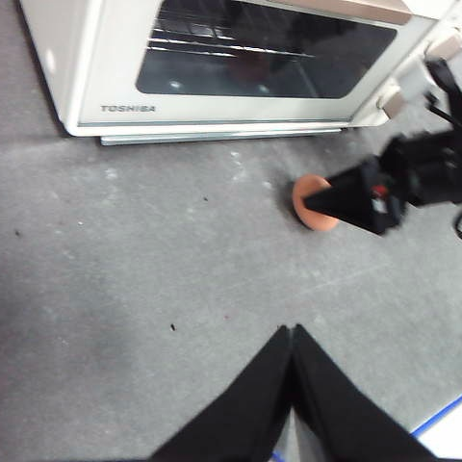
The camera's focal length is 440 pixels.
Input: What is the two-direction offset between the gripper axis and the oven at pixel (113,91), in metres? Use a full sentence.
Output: To line the gripper up with the oven at pixel (113,91) in its own frame, it should move 0.125 metres to the left and 0.055 metres up.
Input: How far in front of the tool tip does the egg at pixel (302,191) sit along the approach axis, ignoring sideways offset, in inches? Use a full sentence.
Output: Along the gripper's pointing direction, the egg at pixel (302,191) lies ahead of the fingertips by 12.0 inches.
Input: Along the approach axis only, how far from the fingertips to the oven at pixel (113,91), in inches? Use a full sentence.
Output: For the fingertips to be even with the oven at pixel (113,91), the arm must advance 8.4 inches.
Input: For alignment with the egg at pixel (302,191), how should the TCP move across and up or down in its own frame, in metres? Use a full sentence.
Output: To line the gripper up with the egg at pixel (302,191) in its own frame, it should move 0.009 metres to the right and 0.040 metres down.
